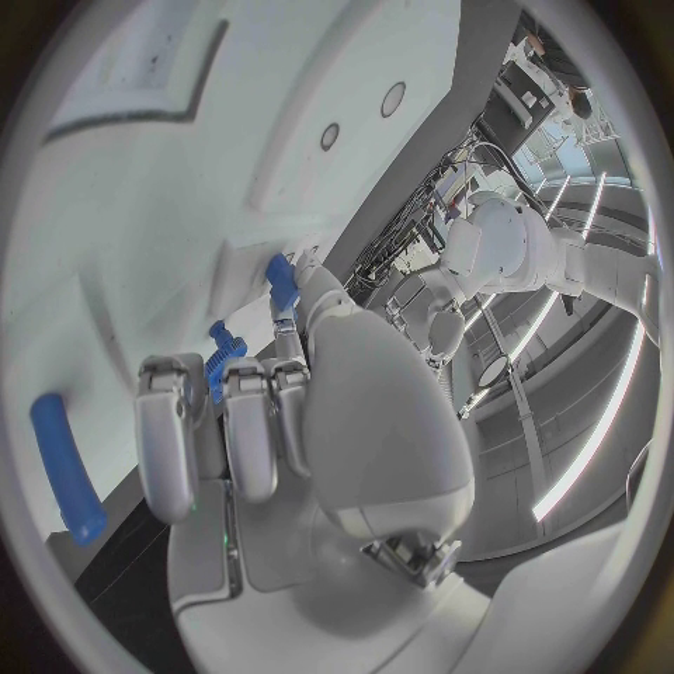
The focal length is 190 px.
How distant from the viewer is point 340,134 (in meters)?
0.077

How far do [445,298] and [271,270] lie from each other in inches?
8.52

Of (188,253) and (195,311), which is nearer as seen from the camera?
(188,253)

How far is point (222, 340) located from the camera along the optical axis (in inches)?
5.12

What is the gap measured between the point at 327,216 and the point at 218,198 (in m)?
0.104

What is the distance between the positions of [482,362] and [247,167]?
4.746 metres

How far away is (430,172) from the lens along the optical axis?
382 millimetres

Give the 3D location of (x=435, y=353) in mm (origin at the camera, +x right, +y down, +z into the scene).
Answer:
(128, 16, 211)

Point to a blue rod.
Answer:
[66,468]

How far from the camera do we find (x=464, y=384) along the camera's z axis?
2870 mm

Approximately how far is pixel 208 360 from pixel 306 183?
146mm

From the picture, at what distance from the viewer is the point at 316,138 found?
0.227ft

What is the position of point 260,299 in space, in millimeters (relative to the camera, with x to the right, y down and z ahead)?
(-67, -28, 171)

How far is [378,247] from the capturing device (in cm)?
56.2

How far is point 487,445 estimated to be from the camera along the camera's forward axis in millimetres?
2285

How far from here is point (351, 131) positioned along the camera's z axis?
0.080m

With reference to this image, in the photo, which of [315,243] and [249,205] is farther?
[315,243]

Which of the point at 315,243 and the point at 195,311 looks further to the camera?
the point at 315,243
